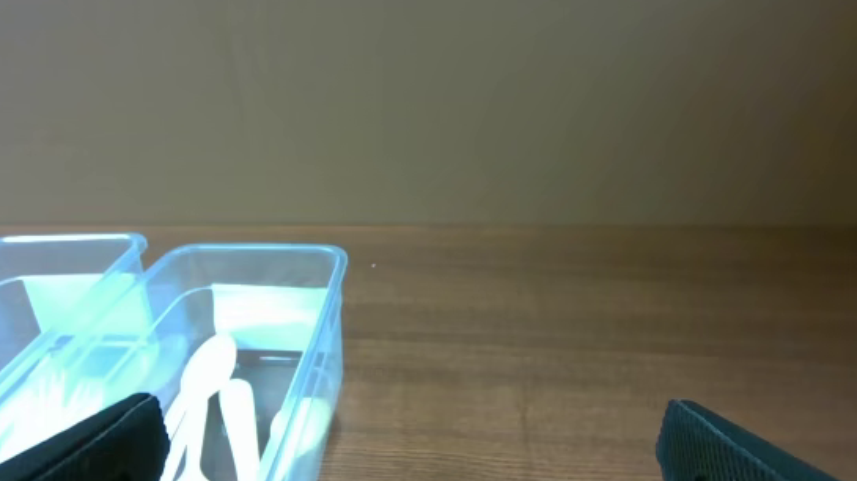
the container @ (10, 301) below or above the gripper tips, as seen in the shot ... above
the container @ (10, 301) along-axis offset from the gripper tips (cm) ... 26.3
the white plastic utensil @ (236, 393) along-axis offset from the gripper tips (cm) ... 19.8
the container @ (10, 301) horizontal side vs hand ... left
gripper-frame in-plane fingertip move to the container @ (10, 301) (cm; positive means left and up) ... [31.5, -13.9]
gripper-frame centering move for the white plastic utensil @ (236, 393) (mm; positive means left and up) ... [121, -171]
